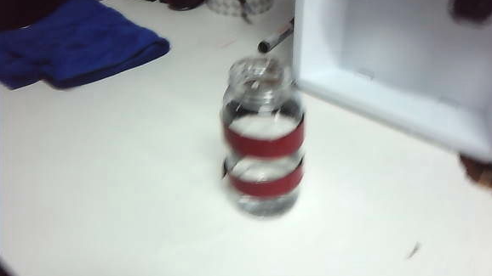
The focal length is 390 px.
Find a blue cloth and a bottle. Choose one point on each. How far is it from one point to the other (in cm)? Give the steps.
Blue cloth: pixel (86, 42), depth ≈ 51.5 cm
Bottle: pixel (262, 112), depth ≈ 26.9 cm
Offset in the image plane ≈ 28.0 cm
Depth offset = 51.5 − 26.9 = 24.6 cm
Total distance = √(offset in the image plane² + depth offset²) = √(28.0² + 24.6²) = 37.3 cm
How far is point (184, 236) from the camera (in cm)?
32.6
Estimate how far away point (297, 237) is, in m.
0.33
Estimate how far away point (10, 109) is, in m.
0.45
